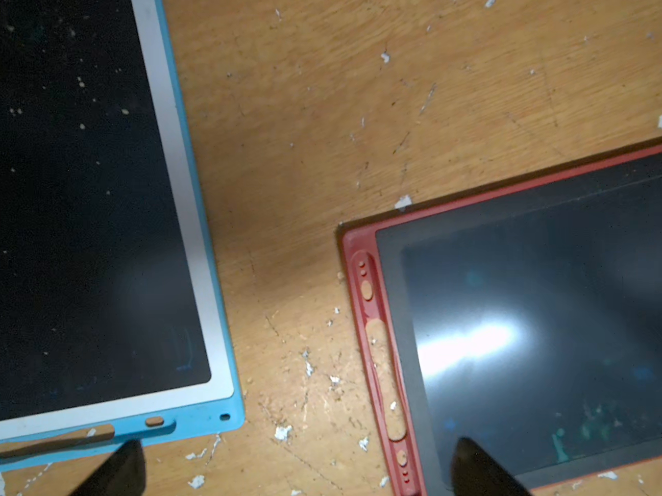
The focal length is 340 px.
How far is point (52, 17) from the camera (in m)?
0.130
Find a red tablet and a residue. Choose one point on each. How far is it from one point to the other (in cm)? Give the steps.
Red tablet: pixel (562, 300), depth ≈ 15.4 cm
Residue: pixel (1, 483), depth ≈ 16.8 cm
Gap across the image ≈ 27.8 cm
Depth gap = 16.8 - 15.4 = 1.4 cm
Distance = √(gap across the image² + depth gap²) = √(27.8² + 1.4²) = 27.8 cm
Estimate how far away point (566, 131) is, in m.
0.145
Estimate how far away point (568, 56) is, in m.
0.140
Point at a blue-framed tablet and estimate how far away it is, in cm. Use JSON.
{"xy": [4, 290], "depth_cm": 14.8}
